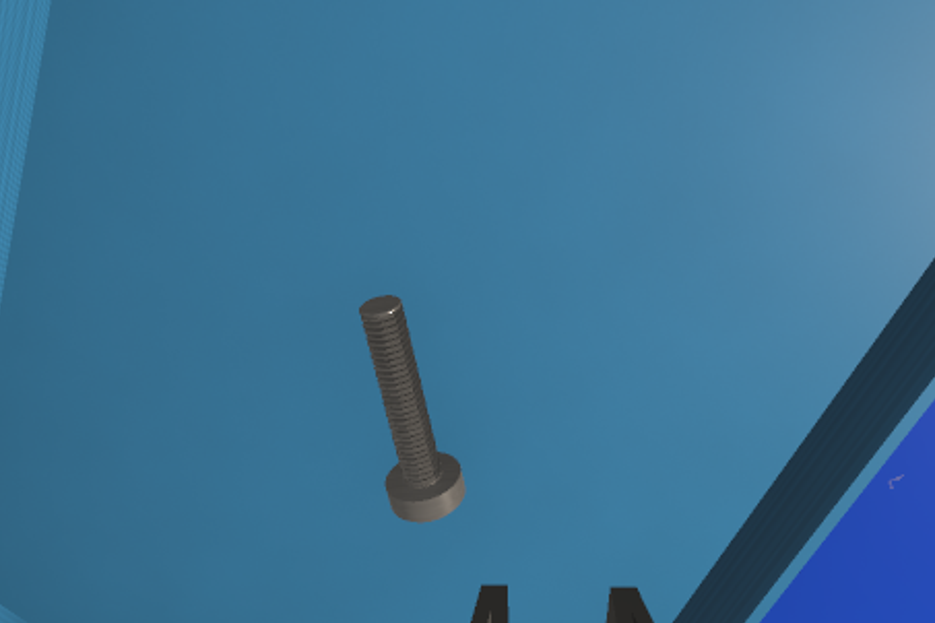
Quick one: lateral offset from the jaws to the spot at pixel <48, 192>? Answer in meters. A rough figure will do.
0.11 meters left

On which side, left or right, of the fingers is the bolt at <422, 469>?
left

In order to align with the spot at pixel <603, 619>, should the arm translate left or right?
right

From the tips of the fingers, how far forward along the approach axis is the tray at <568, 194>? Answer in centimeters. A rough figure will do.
around 9 centimeters

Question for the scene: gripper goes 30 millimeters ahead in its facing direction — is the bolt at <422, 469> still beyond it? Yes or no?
yes

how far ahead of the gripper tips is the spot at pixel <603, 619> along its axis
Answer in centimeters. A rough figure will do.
around 8 centimeters

